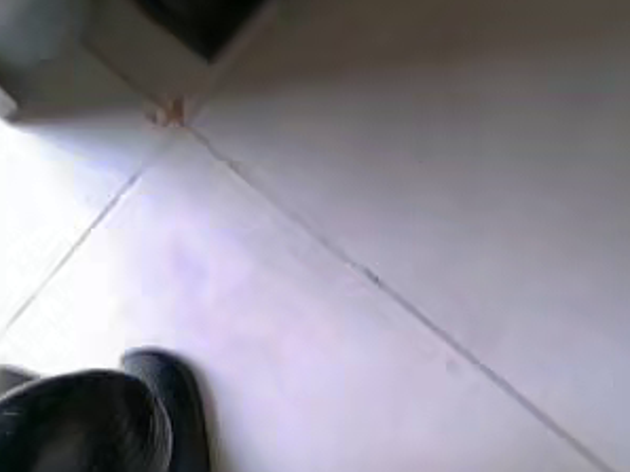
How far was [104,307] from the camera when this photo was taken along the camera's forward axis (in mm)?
649

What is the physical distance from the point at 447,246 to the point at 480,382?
0.105m

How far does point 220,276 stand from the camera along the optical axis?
0.649m

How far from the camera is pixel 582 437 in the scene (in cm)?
61.9

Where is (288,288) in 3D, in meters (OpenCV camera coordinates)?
(-0.019, 0.041, 0.646)

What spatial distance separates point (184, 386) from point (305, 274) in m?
0.122

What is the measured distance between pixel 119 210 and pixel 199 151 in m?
0.076

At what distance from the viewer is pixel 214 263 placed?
651 millimetres

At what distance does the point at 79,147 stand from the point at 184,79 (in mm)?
96

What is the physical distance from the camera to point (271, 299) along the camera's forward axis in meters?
0.645

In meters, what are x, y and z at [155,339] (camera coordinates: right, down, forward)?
(-0.119, 0.078, 0.643)

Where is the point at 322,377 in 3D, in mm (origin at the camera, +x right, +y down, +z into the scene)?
(6, 106, 633)

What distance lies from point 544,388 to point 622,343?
69mm

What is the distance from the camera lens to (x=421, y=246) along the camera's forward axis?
2.126 ft

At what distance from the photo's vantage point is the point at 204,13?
62.1cm

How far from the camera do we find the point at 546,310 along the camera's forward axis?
637 millimetres

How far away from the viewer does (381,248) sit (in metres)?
0.648

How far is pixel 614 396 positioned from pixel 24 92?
505mm
